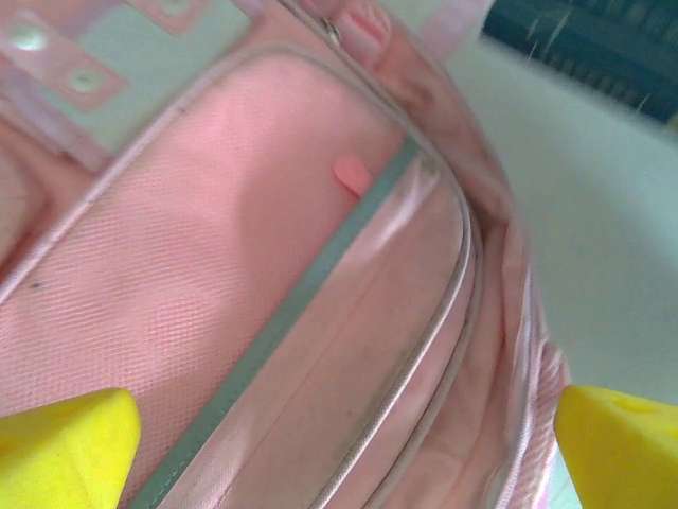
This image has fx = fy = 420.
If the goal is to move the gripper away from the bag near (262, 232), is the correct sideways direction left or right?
right

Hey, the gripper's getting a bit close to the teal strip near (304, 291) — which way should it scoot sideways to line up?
left

